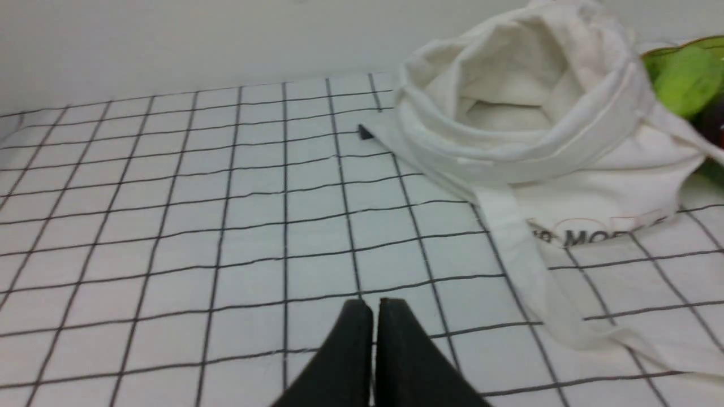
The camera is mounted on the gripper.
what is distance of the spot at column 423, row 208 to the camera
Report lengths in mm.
I'd estimate 378mm.

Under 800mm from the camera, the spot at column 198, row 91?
Yes

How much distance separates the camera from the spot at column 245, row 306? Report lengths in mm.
I'd estimate 317mm.

